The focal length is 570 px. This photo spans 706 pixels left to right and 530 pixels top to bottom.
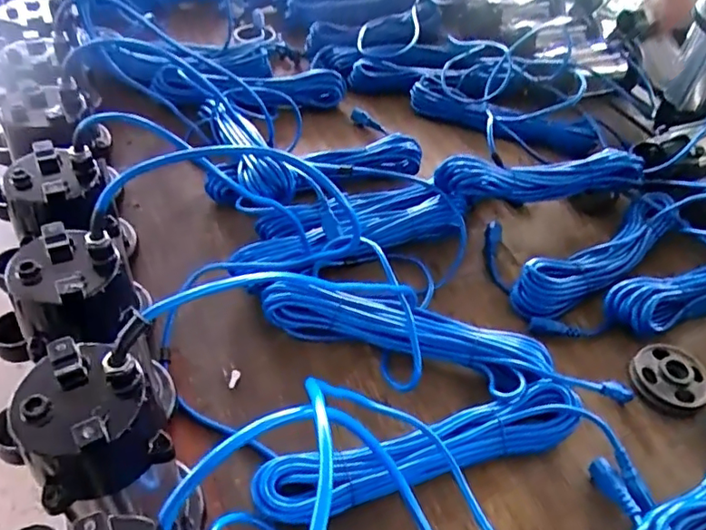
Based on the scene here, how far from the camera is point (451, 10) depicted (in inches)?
57.63

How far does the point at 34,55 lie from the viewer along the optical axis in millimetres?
690

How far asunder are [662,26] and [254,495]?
74.64 inches

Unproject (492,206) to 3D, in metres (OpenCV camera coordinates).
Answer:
(0.230, -0.097, 0.937)

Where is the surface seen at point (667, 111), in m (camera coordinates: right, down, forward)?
(0.620, -0.303, 1.119)

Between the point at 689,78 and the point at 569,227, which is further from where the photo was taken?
the point at 689,78

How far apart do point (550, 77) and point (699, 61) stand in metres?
0.263

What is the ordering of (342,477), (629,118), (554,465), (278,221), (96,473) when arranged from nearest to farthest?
(96,473) → (342,477) → (554,465) → (278,221) → (629,118)

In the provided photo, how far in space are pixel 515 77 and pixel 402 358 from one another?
738 millimetres

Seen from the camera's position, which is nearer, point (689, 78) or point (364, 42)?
point (689, 78)

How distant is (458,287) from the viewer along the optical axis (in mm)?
780

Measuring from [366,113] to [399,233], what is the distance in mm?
359

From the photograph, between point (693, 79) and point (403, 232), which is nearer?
point (403, 232)

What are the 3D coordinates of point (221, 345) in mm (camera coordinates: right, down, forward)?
(-160, 98, 692)

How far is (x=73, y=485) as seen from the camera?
0.385 metres

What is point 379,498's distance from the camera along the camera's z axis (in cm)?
56.6

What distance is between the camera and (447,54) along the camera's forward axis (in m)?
1.286

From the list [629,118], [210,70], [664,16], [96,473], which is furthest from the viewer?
[664,16]

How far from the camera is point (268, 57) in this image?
1.179 m

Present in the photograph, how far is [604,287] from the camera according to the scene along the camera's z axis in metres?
0.784

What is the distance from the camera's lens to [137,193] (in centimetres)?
86.1

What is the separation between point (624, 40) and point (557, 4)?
0.841 feet

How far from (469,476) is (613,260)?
0.398 meters
